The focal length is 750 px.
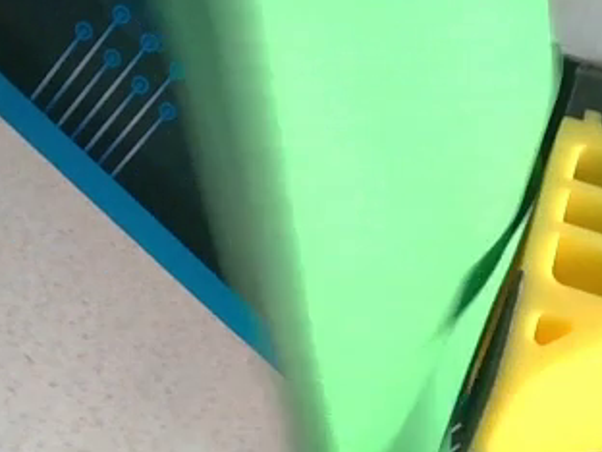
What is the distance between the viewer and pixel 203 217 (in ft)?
2.60

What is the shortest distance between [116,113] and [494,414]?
72.2 cm

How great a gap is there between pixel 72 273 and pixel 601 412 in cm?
57.8

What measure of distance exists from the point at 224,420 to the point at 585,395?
565 mm

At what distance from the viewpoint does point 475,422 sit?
0.11m

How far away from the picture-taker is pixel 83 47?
76.5cm

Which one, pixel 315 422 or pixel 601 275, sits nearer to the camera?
pixel 315 422

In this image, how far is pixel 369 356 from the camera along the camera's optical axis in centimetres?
7.4

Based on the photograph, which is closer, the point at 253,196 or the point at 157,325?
the point at 253,196

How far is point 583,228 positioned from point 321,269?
2.95 inches

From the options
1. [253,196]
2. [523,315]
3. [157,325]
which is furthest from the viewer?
[157,325]

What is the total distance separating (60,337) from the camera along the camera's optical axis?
58.4 centimetres

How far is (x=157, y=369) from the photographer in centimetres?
63.4

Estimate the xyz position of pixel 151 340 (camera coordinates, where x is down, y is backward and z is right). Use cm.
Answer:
(9.9, -65.3, -12.7)

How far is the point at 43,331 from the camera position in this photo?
57.7 centimetres

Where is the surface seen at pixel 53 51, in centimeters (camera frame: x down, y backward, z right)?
(-17.5, -77.5, -24.8)

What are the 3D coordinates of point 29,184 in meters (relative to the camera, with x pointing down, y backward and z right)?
(-0.037, -0.684, -0.239)

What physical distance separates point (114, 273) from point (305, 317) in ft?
2.10

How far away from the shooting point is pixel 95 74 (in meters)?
0.77

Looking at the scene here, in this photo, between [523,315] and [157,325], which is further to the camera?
[157,325]

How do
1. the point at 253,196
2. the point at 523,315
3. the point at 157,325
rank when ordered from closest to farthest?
the point at 253,196
the point at 523,315
the point at 157,325

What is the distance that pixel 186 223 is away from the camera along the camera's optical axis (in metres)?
0.80

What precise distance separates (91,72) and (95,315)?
0.27m
